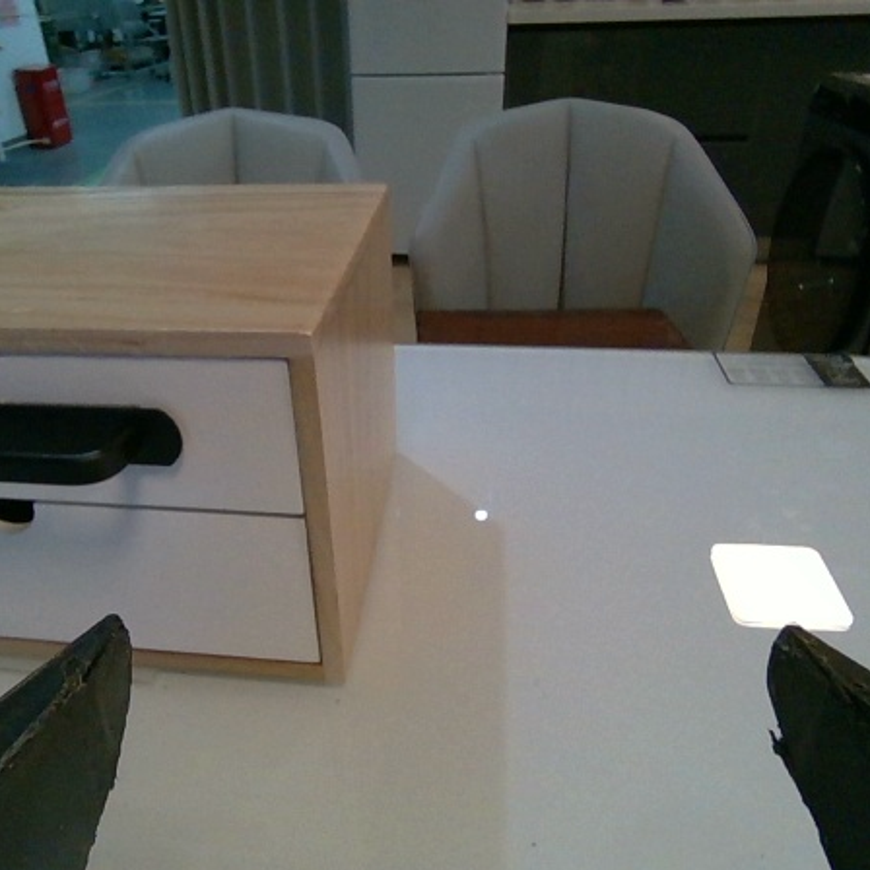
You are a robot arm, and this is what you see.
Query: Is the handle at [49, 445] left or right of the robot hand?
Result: left
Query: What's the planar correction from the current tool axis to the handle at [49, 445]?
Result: left 0.153 m / down 0.085 m
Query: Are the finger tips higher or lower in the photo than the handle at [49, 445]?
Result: lower
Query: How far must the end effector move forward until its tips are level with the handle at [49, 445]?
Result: about 0.217 m
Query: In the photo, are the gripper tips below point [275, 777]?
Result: no
